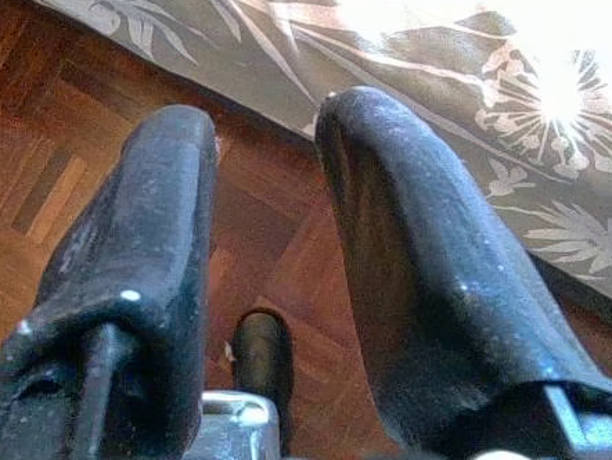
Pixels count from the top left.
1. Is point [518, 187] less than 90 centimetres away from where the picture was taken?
yes
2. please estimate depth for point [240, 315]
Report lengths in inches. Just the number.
28.5
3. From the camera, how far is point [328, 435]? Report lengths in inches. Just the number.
28.2
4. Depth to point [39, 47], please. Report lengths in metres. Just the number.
0.731
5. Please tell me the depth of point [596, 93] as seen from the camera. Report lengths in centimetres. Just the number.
29.1
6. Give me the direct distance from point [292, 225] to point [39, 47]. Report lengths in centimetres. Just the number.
43.3
